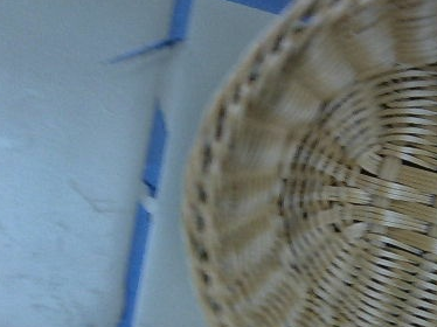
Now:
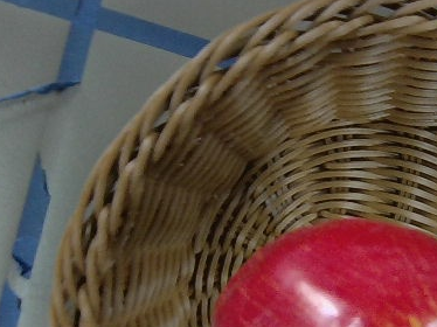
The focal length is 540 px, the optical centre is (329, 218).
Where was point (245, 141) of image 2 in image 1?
[322, 86]
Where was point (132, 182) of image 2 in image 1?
[238, 121]
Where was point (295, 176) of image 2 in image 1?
[362, 114]
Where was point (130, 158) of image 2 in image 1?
[233, 101]
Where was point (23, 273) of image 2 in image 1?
[152, 194]
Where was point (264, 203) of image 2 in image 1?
[337, 137]
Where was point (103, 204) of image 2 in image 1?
[216, 138]
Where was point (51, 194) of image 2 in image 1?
[170, 130]
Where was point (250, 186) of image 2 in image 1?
[325, 122]
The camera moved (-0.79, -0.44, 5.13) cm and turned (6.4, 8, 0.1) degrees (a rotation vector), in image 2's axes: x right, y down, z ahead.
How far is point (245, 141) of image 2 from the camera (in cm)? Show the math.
Same point in image 1: (322, 86)
Lens distortion: small
Corrected for the turn = (322, 86) rotated by (-6.4, -8, -0.1) degrees = (247, 148)
Disparity in y = 148 - 141 = 7 px, too small to triangulate
Depth by eye: about 21.7 cm
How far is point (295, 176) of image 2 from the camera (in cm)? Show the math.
Same point in image 1: (362, 114)
Lens distortion: small
Corrected for the turn = (362, 114) rotated by (-6.4, -8, -0.1) degrees = (286, 176)
Disparity in x = 286 - 295 = -9 px, too small to triangulate
Depth by eye: about 23.7 cm
